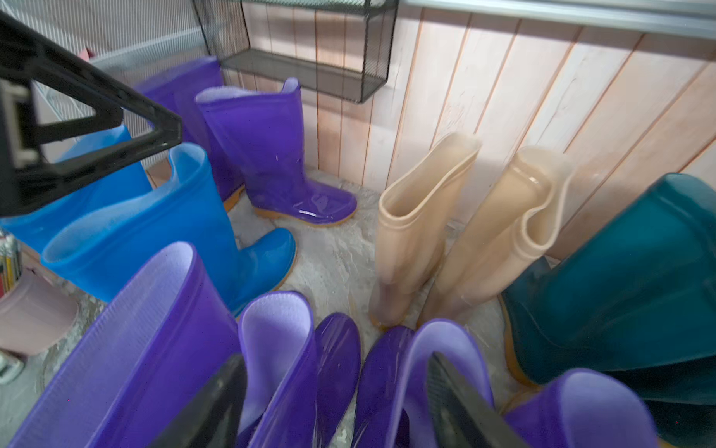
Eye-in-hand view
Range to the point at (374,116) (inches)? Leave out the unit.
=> 23.3
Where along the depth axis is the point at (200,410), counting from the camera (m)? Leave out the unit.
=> 0.060
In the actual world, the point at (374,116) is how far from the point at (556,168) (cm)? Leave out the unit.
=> 38.6
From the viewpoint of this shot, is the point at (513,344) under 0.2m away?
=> nope
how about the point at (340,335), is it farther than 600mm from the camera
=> nope
